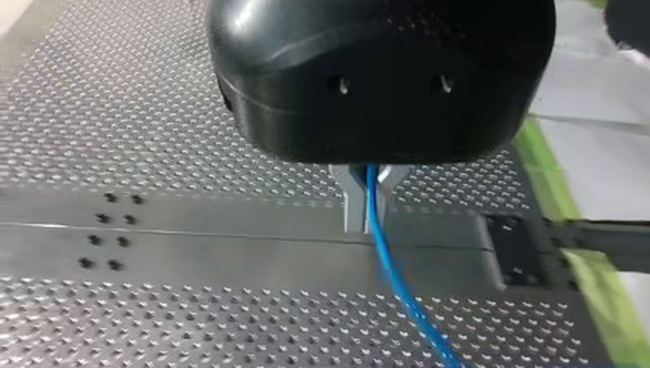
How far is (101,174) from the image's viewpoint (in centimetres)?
56.9

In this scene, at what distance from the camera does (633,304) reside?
0.51 m

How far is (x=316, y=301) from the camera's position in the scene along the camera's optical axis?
483 mm

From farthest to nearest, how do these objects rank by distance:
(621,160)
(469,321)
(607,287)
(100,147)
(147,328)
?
(621,160) → (100,147) → (607,287) → (469,321) → (147,328)

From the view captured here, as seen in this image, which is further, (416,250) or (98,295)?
(416,250)

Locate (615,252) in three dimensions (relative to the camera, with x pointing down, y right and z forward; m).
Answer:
(0.065, 0.346, 0.567)

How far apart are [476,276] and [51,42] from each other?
2.378 ft

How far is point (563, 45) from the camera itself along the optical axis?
0.90 metres

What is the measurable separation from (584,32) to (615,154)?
15.37 inches

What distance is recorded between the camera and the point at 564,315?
0.50 m

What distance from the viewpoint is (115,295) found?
0.47 m

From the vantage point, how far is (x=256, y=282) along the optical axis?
490mm

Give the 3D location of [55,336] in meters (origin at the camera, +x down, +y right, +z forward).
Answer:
(0.128, -0.255, 0.434)

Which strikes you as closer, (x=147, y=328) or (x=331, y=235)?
(x=147, y=328)

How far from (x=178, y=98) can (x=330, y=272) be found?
0.36 metres

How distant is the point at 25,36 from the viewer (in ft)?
2.44

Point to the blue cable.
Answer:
[399, 282]

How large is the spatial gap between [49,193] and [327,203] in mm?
323
